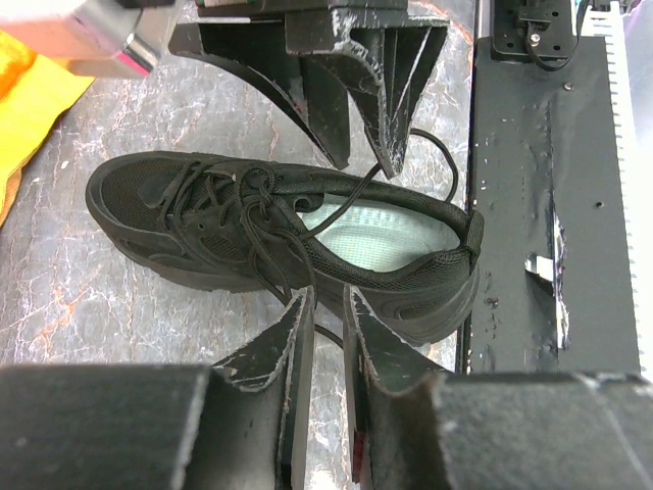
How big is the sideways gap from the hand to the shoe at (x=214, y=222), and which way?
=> Approximately 6.4cm to the left.
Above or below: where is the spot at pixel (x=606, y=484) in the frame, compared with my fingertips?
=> In the frame, the spot at pixel (x=606, y=484) is below the fingertips.
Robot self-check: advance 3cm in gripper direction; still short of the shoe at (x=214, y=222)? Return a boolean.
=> true
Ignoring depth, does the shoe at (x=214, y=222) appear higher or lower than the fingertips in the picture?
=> The shoe at (x=214, y=222) is higher in the picture.
